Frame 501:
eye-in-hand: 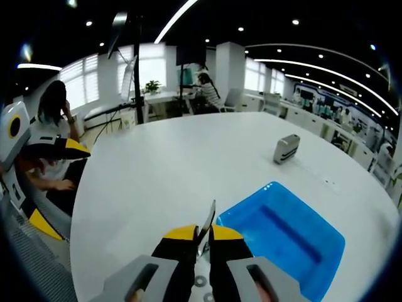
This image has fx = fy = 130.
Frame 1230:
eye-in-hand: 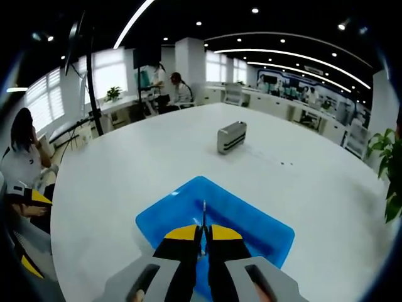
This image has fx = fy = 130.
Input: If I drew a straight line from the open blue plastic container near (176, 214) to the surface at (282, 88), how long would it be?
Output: 589.0cm
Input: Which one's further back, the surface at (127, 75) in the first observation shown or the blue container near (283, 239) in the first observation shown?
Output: The surface at (127, 75) in the first observation shown
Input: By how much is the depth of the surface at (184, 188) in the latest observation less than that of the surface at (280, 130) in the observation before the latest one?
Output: 39.5cm
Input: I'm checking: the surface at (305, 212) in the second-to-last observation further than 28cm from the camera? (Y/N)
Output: N
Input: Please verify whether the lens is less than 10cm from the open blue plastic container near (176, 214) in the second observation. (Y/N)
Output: N
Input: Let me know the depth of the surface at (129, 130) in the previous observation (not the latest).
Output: 50.8cm
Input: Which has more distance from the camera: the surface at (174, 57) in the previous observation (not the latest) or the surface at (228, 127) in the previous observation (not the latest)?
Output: The surface at (174, 57) in the previous observation (not the latest)
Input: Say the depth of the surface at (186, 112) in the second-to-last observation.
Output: 220.7cm
